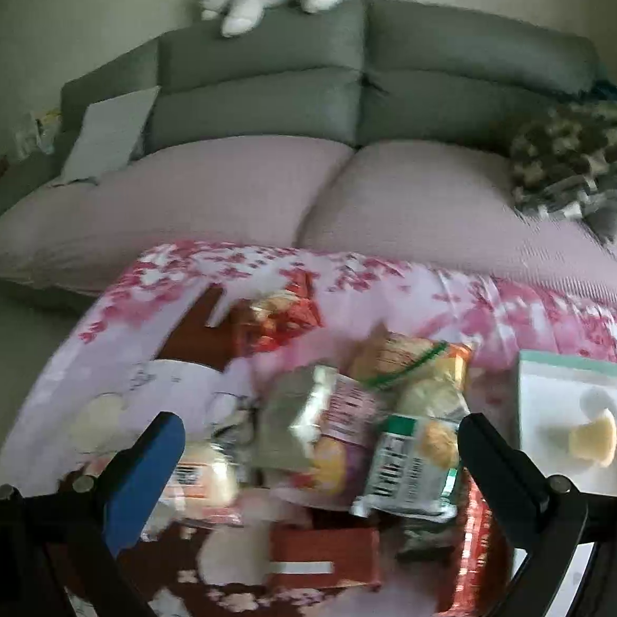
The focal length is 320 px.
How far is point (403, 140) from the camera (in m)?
0.749
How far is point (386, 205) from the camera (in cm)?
47.9
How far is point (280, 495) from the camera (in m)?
0.197
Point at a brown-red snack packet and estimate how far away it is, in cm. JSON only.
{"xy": [283, 315], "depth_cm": 27.5}
